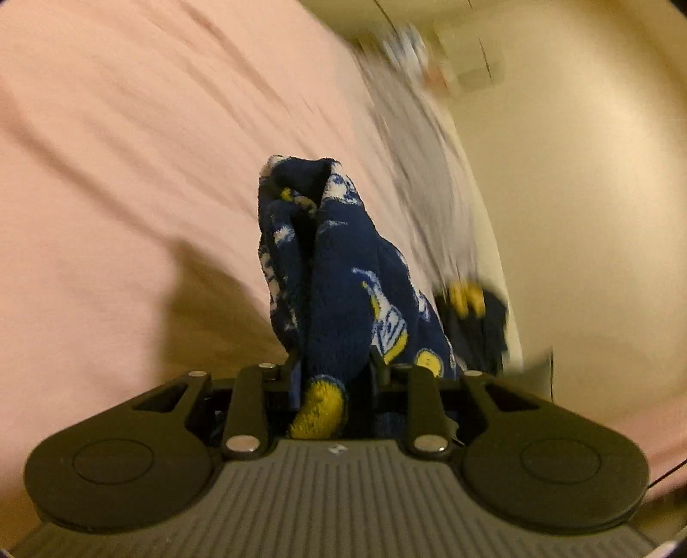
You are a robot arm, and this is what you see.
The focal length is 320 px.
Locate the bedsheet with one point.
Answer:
129,150
